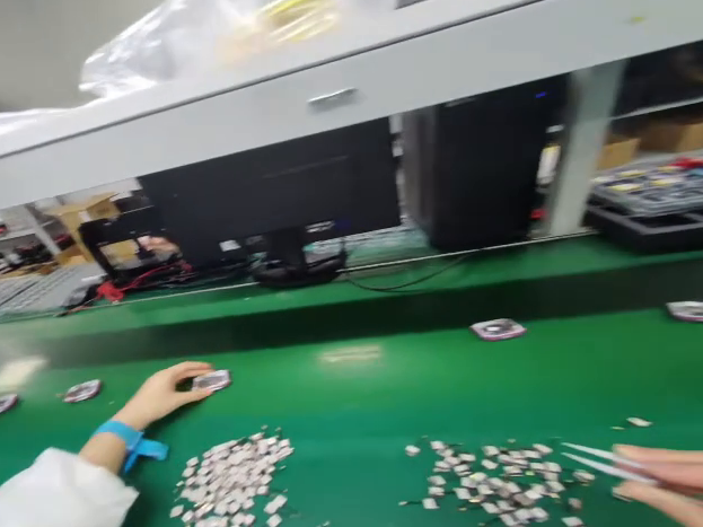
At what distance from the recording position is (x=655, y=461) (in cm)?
20.9

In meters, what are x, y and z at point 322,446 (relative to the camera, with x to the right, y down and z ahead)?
(-0.028, 0.247, 0.343)

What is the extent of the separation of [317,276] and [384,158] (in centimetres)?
30.0

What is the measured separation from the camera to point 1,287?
0.844 meters

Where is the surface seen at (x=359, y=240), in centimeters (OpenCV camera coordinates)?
(1.1, -6.6, 82.5)

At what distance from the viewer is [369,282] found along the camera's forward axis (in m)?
0.665

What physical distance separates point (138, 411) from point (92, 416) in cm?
18.3

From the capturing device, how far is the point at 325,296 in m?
0.629

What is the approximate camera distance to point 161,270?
2.360 ft

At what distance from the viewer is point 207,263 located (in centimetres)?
72.6

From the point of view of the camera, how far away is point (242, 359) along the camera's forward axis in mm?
519

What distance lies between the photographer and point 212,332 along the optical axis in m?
0.574

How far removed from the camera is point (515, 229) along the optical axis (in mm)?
727

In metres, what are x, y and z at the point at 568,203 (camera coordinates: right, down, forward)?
(0.340, -0.125, 0.708)
